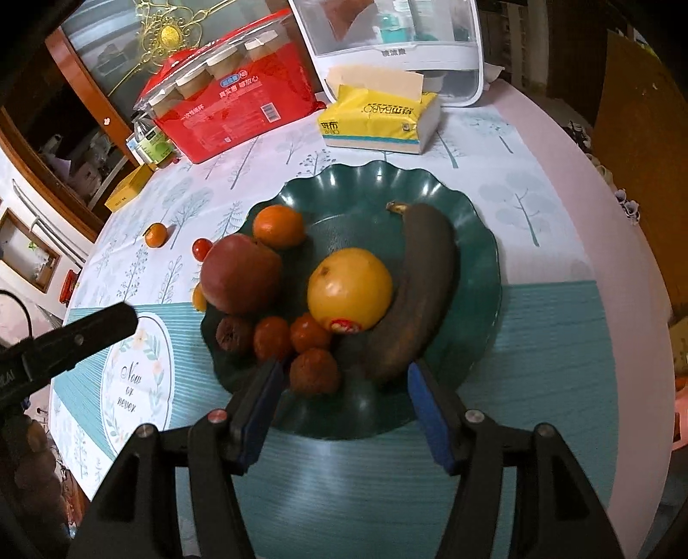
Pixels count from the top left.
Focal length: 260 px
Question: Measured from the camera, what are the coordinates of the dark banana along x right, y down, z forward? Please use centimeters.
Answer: (3.3, 2.2, 14.8)

